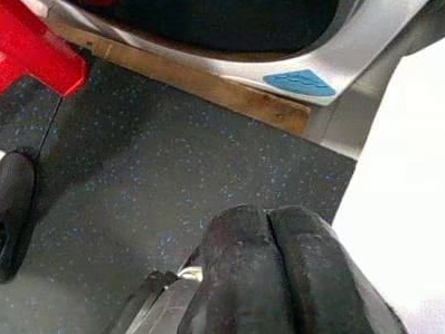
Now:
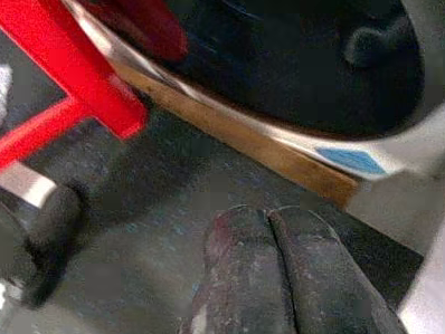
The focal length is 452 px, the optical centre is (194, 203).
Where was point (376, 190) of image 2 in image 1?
[332, 117]
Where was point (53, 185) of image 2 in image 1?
[3, 155]
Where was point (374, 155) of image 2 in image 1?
[318, 72]
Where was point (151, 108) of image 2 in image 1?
[92, 62]
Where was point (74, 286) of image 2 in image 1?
[41, 253]
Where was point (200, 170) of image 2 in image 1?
[151, 117]
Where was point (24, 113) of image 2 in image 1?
out of view
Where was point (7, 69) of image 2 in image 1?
out of view
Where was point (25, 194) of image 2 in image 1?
out of view
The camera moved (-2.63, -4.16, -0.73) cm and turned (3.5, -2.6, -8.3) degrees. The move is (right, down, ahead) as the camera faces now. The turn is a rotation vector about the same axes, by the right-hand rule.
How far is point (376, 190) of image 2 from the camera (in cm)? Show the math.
Same point in image 1: (332, 117)
Lens distortion: small
With the camera's turn undone = (332, 117) rotated by (-3.5, 2.6, 8.3) degrees = (363, 166)
Disparity in y = 166 - 190 = -24 px
Pixels from centre = 166 - 203 = -37 px
Depth = (focal length * move down - pixels from centre * move ahead) / disparity = (452 * (-4.16) - (-37) * (-0.73)) / (-24) = (-1880.32 - 27.01) / (-24) = -1907.33 / (-24) = 79.5 cm
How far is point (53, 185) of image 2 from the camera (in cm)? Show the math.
Same point in image 1: (3, 155)
Lens distortion: small
With the camera's turn undone = (3, 155) rotated by (-3.5, 2.6, 8.3) degrees = (34, 158)
Disparity in y = 158 - 185 = -27 px
Pixels from centre = 158 - 203 = -45 px
Depth = (focal length * move down - pixels from centre * move ahead) / disparity = (452 * (-4.16) - (-45) * (-0.73)) / (-27) = (-1880.32 - 32.85) / (-27) = -1913.17 / (-27) = 70.9 cm
